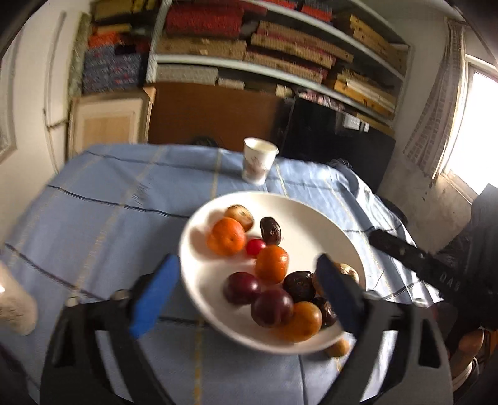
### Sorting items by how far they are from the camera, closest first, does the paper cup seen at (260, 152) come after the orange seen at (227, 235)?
yes

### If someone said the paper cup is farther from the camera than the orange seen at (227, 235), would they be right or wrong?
right

